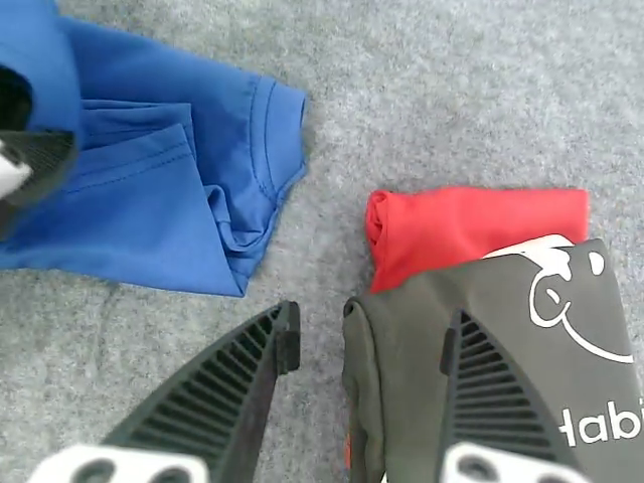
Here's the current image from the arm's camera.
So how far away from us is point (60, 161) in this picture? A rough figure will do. ~127mm
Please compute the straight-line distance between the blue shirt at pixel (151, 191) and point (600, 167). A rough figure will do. ~289mm
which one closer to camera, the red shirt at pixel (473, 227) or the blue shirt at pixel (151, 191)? the blue shirt
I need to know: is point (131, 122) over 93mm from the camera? yes
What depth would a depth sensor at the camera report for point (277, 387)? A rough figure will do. ~246mm
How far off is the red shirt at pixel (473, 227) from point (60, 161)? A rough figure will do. ~204mm
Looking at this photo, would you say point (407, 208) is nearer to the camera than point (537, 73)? yes
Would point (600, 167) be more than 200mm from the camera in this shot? yes
